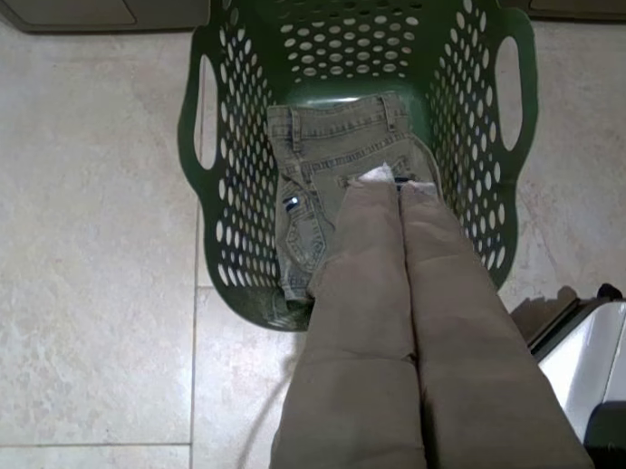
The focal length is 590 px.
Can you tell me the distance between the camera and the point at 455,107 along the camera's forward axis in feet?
2.178

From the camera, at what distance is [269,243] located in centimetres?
73.4

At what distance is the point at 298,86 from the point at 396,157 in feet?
0.569

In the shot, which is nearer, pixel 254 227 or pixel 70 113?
pixel 254 227

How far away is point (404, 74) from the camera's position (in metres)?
0.797

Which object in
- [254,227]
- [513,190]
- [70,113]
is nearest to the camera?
[513,190]

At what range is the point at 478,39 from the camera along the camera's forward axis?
57.1 cm

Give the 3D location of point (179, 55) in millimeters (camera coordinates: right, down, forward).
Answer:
(-194, -263, 868)

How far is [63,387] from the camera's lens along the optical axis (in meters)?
0.789

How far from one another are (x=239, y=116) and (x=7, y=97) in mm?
448

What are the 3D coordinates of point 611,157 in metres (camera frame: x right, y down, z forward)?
(0.418, -0.109, 0.803)

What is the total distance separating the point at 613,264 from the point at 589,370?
309 mm

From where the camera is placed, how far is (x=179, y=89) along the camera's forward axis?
2.815ft

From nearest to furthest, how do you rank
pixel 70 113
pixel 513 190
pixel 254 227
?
1. pixel 513 190
2. pixel 254 227
3. pixel 70 113

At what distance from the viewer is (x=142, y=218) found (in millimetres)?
825

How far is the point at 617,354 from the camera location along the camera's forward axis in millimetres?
524

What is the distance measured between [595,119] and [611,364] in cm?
42.6

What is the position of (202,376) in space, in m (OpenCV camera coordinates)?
(-0.144, 0.184, 0.782)

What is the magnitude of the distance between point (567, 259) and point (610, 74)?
28.0 centimetres

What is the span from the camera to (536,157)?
0.810 meters

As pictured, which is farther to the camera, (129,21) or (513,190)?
(129,21)

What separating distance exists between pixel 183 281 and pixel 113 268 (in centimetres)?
9.7
